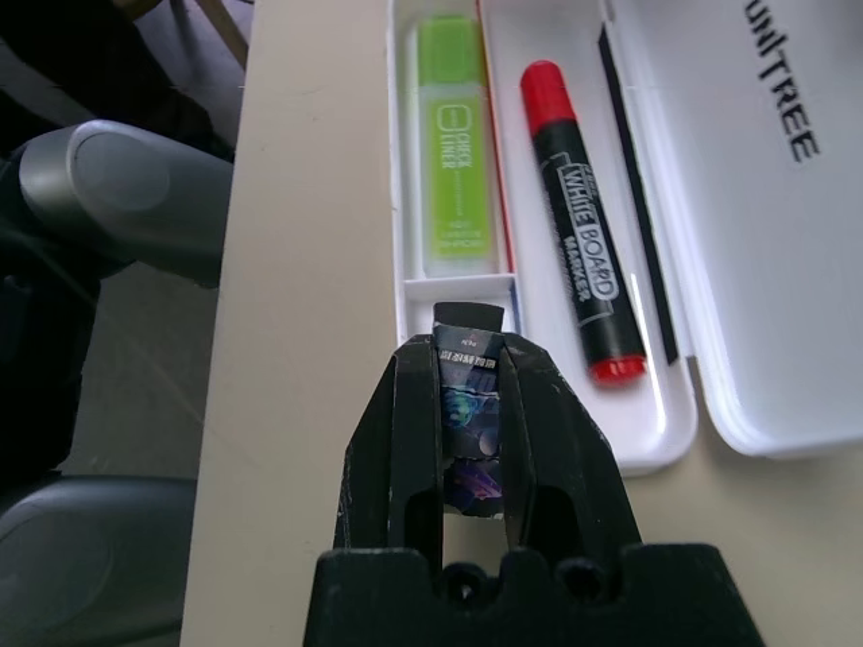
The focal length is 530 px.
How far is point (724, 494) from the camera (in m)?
0.161
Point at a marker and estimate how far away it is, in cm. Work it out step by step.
Pixel: (612, 344)
Edge pixels: (556, 230), (604, 216)
Span in the image = √((604 − 556)² + (230 − 216)²) = 50 px
True span ≈ 1.6 cm
Depth = focal length × true span ÷ span in the image = 530 × 1.6 ÷ 50 = 17.0 cm
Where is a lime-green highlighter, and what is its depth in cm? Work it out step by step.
Pixel: (456, 161)
Edge pixels: (421, 147), (488, 145)
Span in the image = √((488 − 421)² + (147 − 145)²) = 67 px
True span ≈ 2.5 cm
Depth = focal length × true span ÷ span in the image = 530 × 2.5 ÷ 67 = 19.8 cm
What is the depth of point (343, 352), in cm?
18.0
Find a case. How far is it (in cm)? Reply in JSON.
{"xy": [718, 108], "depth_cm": 16.1}
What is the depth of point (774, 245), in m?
0.139
